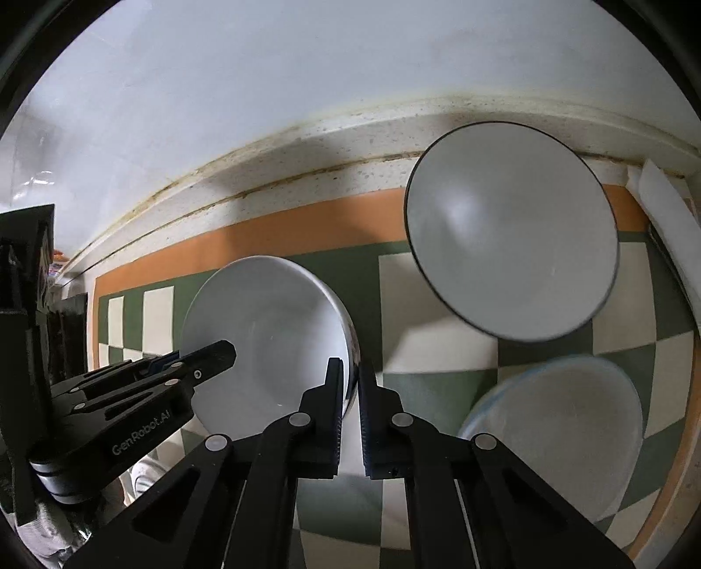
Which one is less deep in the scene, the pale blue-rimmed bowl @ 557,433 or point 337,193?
The pale blue-rimmed bowl @ 557,433
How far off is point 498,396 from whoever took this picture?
Roughly 14.9 centimetres
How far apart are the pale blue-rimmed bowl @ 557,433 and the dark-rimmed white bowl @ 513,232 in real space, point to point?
Roughly 14.1 centimetres
